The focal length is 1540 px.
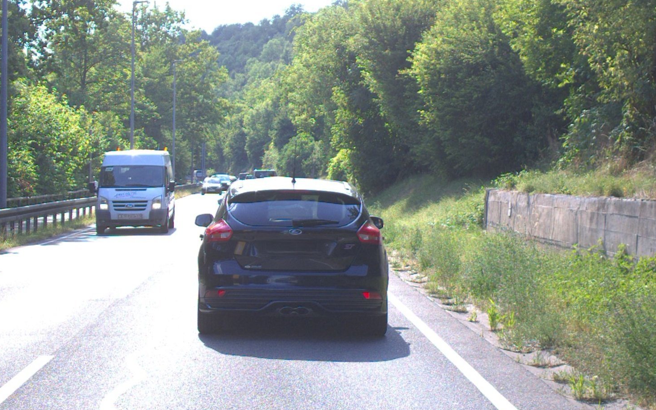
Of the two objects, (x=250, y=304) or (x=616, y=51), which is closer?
(x=250, y=304)

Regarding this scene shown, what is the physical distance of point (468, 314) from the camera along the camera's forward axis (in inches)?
675

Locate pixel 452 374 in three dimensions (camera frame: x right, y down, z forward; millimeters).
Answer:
(937, 1270, 11684)

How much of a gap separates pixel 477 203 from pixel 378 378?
2726cm

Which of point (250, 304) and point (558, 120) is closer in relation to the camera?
point (250, 304)

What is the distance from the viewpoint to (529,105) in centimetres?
4235

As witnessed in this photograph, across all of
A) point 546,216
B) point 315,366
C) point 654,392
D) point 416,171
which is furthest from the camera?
point 416,171

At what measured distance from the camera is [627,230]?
781 inches

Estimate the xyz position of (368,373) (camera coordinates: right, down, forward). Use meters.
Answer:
(0.31, 1.27, 11.68)

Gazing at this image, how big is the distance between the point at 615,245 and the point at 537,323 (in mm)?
6803

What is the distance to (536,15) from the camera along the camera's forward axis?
122 feet

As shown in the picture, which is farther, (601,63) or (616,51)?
(601,63)

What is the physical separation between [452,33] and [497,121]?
157 inches

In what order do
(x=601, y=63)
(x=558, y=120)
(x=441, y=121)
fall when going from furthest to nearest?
1. (x=441, y=121)
2. (x=558, y=120)
3. (x=601, y=63)

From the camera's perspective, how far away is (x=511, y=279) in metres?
18.3

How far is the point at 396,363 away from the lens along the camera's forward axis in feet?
40.4

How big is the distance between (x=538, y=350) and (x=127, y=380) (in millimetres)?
4201

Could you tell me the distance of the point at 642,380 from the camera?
10698 millimetres

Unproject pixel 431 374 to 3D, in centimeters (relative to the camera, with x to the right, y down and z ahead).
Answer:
(78, 127, 1173)

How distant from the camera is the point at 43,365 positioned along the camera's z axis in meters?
11.9

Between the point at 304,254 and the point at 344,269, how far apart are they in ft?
1.27

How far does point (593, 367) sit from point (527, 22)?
31701 millimetres

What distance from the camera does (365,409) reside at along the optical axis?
9.86 metres
